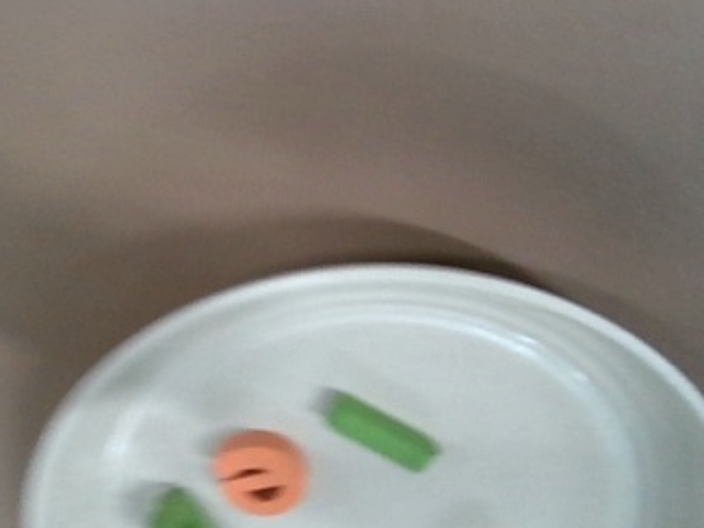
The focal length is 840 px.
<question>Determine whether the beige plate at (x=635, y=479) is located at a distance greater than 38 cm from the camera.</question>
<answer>no</answer>
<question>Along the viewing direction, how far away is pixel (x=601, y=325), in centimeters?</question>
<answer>19.5</answer>
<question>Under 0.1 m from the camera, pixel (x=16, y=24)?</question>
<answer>no</answer>
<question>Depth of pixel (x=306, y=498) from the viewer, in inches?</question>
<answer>9.7</answer>
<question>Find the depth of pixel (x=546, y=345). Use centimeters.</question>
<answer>21.6</answer>
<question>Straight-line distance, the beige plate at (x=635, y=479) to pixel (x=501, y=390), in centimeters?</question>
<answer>5.0</answer>
